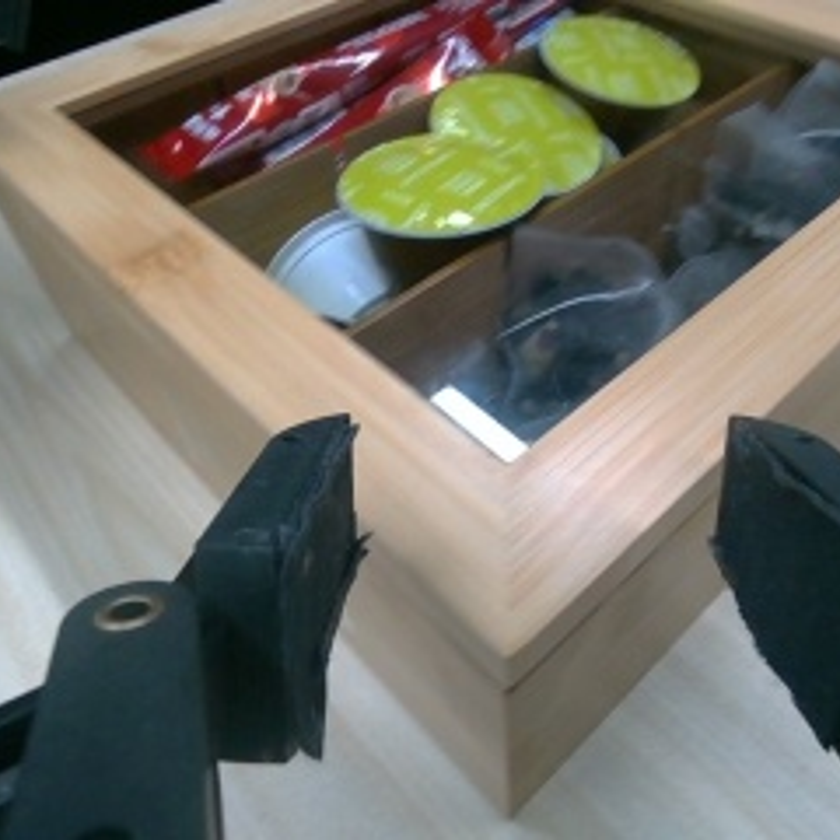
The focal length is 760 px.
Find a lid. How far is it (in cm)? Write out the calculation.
Location: (617, 61)
Edge pixels: (546, 37), (695, 87)
Apparent size = sqrt((695 - 546)**2 + (87 - 37)**2) = 157 px
Actual size ~ 5.1 cm
Depth = focal length * actual size / apparent size = 760 * 5.1 / 157 = 24.7 cm
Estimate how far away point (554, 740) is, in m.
0.154
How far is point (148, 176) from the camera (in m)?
0.222
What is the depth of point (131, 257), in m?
0.166
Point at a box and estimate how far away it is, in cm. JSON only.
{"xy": [540, 575], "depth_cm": 11.1}
